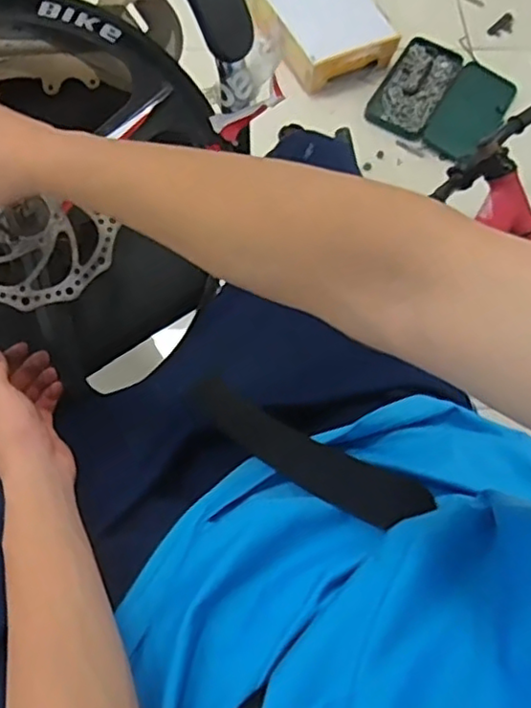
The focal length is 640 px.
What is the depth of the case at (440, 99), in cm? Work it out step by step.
Opposite edges: (386, 74), (497, 129)
True size ≈ 25.4 cm
Size in the image = √((497 - 386)² + (129 - 74)²) = 124 px
Distance from the camera = focal length · true size / size in the image = 640 · 25.4 / 124 = 131.1 cm
